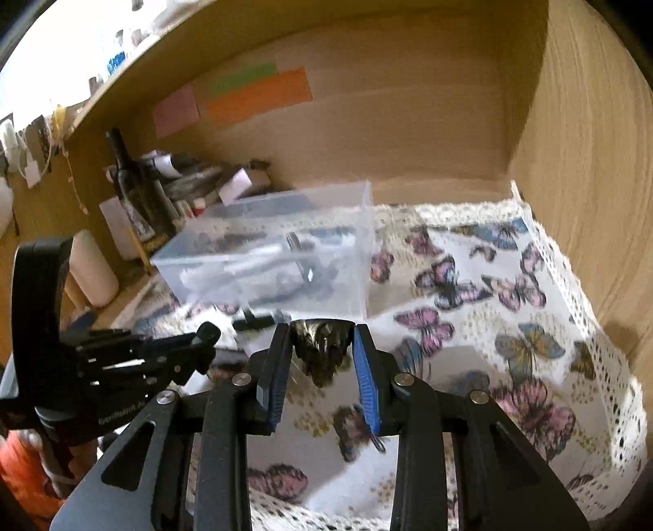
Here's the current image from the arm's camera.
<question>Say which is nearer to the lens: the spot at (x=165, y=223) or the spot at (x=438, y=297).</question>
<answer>Between the spot at (x=165, y=223) and the spot at (x=438, y=297), the one more in the foreground is the spot at (x=438, y=297).</answer>
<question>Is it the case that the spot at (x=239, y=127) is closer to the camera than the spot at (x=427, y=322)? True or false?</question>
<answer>false</answer>
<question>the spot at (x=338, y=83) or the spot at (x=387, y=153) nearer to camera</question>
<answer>Checking the spot at (x=338, y=83) against the spot at (x=387, y=153), the one with less depth is the spot at (x=338, y=83).</answer>
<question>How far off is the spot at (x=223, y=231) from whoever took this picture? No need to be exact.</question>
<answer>The z-distance from the camera to the spot at (x=223, y=231) is 0.41 m.</answer>
